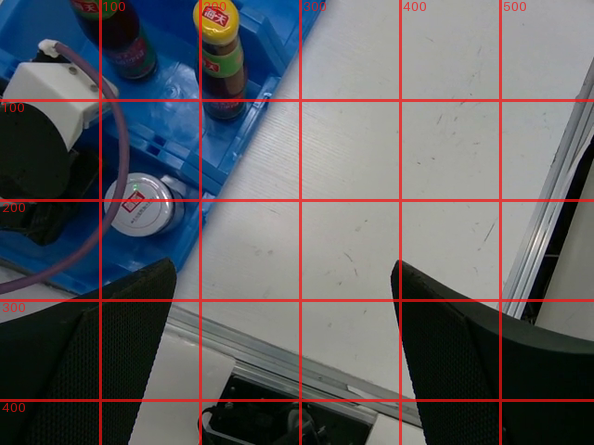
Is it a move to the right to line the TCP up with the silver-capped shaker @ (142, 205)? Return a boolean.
False
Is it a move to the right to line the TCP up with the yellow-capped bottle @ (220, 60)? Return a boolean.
False
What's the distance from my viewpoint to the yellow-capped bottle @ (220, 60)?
30.3 centimetres
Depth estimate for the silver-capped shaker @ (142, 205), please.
34.4 centimetres
